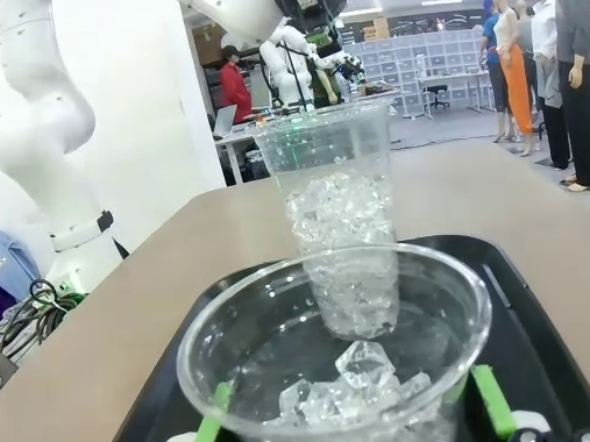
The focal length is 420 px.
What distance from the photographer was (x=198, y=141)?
5.837ft

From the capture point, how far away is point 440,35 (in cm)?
504.2

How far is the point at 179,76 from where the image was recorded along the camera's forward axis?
1638mm

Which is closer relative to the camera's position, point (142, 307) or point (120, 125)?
point (142, 307)

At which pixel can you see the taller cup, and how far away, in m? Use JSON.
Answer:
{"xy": [333, 190], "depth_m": 0.235}

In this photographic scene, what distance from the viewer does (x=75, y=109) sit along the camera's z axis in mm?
672

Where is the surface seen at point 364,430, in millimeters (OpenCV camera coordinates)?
(15, 46, 85)

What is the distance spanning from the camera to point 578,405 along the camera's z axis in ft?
0.500

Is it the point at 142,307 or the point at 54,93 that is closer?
the point at 142,307

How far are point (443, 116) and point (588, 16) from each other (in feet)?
11.523

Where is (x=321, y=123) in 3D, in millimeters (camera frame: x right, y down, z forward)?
(14, -53, 225)

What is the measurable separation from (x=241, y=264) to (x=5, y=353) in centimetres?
50.9

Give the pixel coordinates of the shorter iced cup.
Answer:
(339, 364)

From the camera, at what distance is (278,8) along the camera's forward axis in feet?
1.963

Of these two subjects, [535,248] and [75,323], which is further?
[75,323]

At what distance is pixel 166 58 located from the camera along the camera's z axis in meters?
1.613

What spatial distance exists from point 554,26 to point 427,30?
275.5 cm

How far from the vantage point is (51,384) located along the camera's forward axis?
0.974 feet

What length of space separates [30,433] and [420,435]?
0.286m
